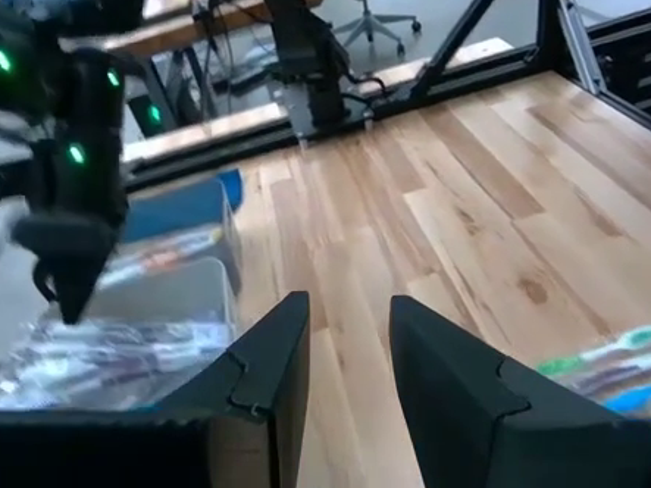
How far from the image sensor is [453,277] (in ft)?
1.608

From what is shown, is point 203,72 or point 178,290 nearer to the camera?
point 178,290

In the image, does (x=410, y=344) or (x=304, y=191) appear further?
(x=304, y=191)

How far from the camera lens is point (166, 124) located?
182.8cm

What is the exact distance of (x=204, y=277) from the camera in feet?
1.561

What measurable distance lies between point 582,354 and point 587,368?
0.014 m

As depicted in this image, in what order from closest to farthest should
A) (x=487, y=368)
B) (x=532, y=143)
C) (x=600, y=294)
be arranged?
1. (x=487, y=368)
2. (x=600, y=294)
3. (x=532, y=143)

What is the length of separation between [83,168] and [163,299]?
0.175 m

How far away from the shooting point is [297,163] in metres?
0.727

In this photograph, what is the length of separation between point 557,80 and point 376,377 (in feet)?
1.912

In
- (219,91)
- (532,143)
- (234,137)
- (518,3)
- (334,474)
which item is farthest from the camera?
(518,3)

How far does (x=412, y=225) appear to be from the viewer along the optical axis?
56.5 cm

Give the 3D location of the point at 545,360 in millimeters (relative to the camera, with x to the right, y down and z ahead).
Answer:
(182, 97, 400)

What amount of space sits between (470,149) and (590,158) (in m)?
0.143

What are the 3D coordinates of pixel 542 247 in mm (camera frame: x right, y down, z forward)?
(223, 4, 495)

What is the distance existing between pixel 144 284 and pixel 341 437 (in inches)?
9.53

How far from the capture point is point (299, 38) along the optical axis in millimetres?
649

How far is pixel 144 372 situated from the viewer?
16.61 inches

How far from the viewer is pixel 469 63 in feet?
2.635

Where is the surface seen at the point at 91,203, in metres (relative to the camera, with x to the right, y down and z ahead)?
(-0.178, -0.031, 0.355)

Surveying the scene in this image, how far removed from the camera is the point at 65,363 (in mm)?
417

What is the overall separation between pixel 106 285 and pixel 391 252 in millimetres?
313

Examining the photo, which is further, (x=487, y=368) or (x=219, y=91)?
(x=219, y=91)
